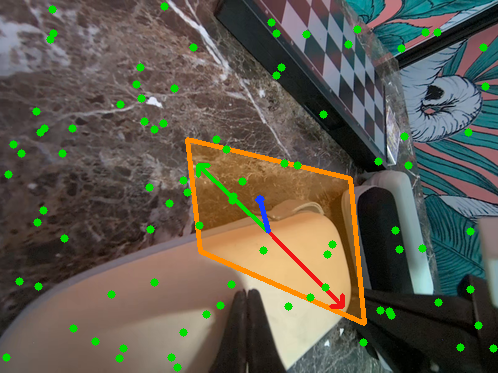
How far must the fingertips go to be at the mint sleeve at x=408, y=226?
Estimated at 25.9 cm.
